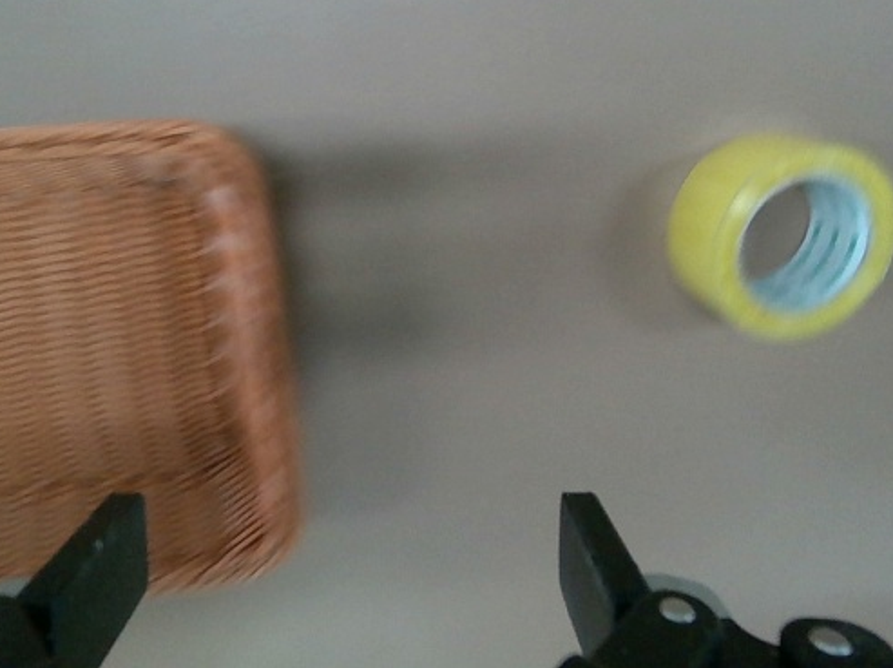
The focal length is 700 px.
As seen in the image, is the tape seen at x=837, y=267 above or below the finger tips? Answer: Above.
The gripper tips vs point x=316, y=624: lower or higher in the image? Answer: Higher.
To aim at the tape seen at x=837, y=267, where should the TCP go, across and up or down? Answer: Right 0.258 meters and up 0.028 meters.
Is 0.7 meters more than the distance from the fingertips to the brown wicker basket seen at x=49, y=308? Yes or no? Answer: Yes.
